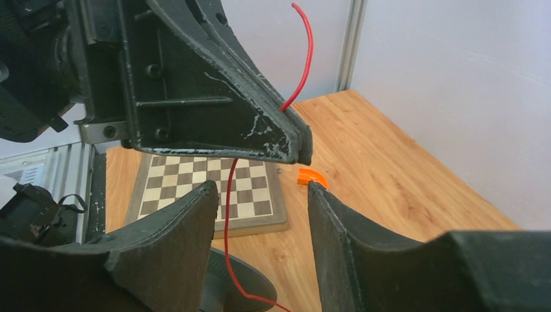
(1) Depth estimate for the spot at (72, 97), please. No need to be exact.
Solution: About 20 cm.
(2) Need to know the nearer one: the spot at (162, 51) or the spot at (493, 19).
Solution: The spot at (162, 51).
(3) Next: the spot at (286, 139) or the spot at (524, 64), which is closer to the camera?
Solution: The spot at (286, 139).
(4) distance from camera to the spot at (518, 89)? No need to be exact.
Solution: About 45 cm.
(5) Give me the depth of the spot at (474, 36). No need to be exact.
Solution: About 50 cm.
